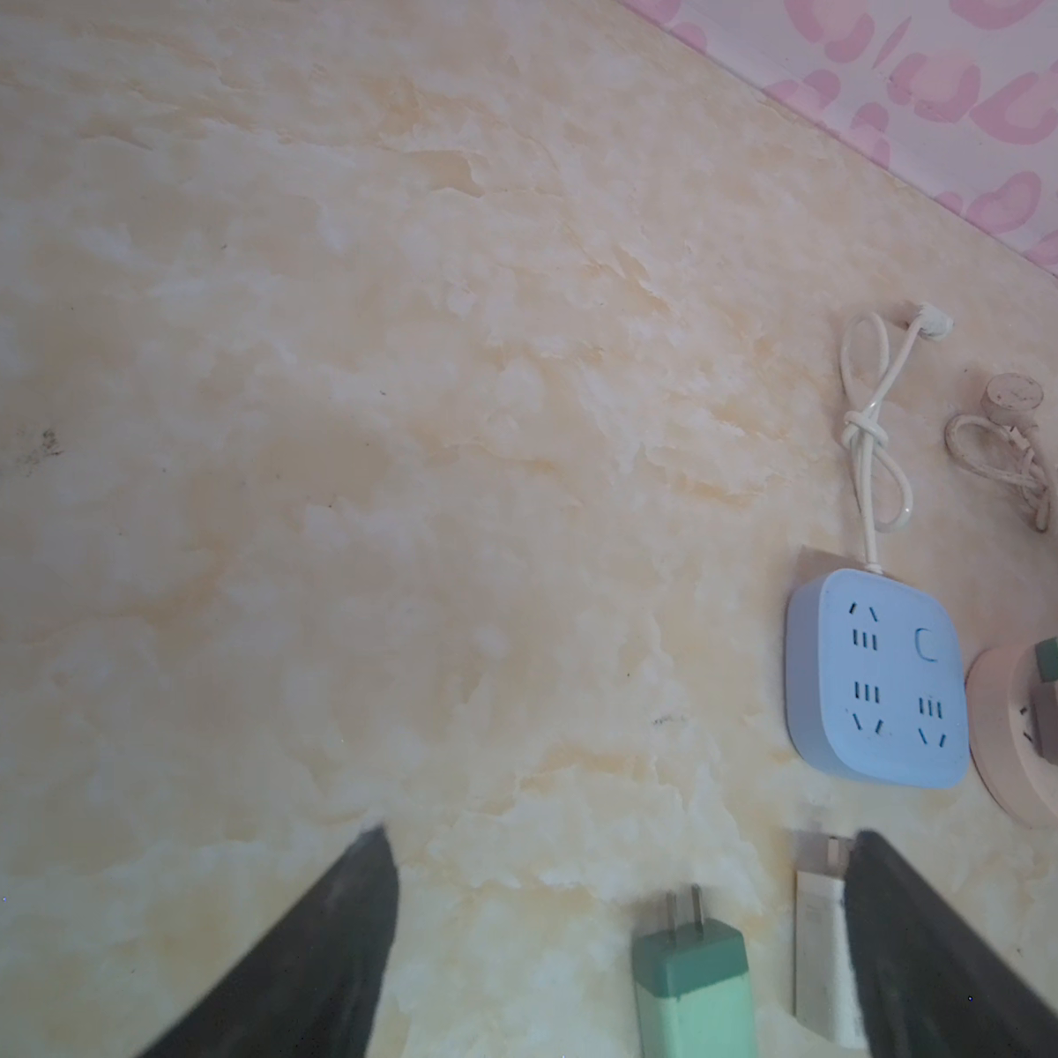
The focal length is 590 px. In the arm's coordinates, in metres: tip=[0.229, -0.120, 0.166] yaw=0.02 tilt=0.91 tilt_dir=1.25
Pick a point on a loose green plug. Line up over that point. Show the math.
Loose green plug: pixel (694, 970)
Spot straight below the gripper: (443, 819)
Offset right in the picture ≈ 0.094 m
Offset up in the picture ≈ -0.052 m
Picture right, in the arm's axes = (cos(yaw), sin(yaw)) = (cos(0.02), sin(0.02)) = (1.000, 0.020)
Picture up, in the arm's axes = (-sin(yaw), cos(yaw)) = (-0.020, 1.000)
Move = offset right · picture right + offset up · picture up = 0.094 · (1.000, 0.020) + (-0.052) · (-0.020, 1.000) = (0.095, -0.050) m
Goal = tip + move = (0.229, -0.120) + (0.095, -0.050) = (0.324, -0.170) m
Length of the move = √(0.095² + (-0.050)²) = 0.107 m
Lined up to begin with (within 0.02 m)? 0.107 ≥ 0.02, so no
